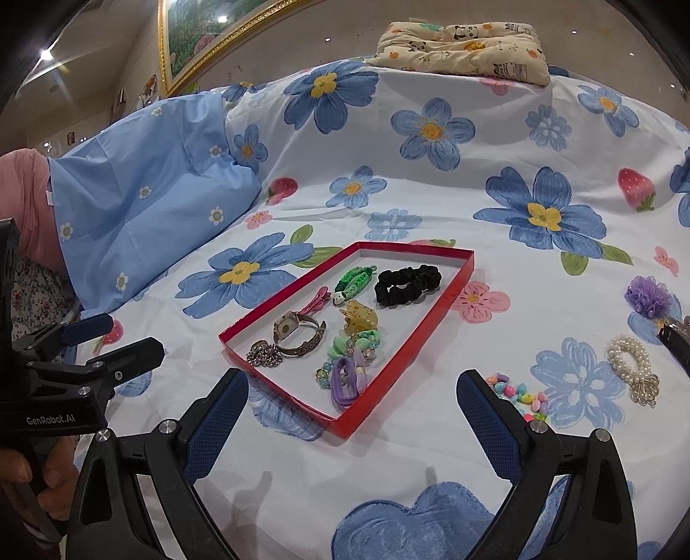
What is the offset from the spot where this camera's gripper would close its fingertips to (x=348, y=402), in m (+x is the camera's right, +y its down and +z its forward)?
(-0.003, 0.048, 0.070)

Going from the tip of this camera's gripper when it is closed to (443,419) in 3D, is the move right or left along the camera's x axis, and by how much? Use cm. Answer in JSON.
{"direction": "right", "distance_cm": 6.9}

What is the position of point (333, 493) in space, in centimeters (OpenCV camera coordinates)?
(-1.1, 12.9, 13.9)

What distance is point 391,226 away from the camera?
500mm

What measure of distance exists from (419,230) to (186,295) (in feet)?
1.504

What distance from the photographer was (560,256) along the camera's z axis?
0.994ft

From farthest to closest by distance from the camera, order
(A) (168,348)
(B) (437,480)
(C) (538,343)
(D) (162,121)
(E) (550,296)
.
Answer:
1. (D) (162,121)
2. (A) (168,348)
3. (E) (550,296)
4. (C) (538,343)
5. (B) (437,480)

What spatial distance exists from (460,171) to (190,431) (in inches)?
23.33

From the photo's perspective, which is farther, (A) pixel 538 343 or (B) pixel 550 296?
(B) pixel 550 296

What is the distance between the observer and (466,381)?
0.329 ft

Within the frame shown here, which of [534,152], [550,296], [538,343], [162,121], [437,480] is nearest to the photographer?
[437,480]

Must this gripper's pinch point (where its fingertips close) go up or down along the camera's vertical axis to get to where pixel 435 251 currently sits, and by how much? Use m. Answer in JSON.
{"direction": "up", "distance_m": 0.101}

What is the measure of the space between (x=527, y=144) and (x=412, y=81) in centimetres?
28.5

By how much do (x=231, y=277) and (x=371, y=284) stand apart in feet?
0.889

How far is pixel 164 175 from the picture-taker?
63.9 centimetres

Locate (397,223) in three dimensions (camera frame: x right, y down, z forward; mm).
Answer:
(91, -140, 498)

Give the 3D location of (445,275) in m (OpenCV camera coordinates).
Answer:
(0.130, -0.028, 0.347)

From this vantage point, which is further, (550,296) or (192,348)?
(192,348)

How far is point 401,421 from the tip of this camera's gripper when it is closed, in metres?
0.088

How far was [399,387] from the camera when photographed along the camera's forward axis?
0.695 ft

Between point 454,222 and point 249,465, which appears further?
point 454,222

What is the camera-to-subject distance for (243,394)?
0.104 m

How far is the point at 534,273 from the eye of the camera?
29.7cm

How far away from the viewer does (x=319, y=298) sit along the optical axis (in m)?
0.353

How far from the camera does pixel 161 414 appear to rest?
0.168 metres

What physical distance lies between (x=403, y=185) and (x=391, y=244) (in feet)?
0.687

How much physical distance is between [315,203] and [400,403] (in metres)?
0.542
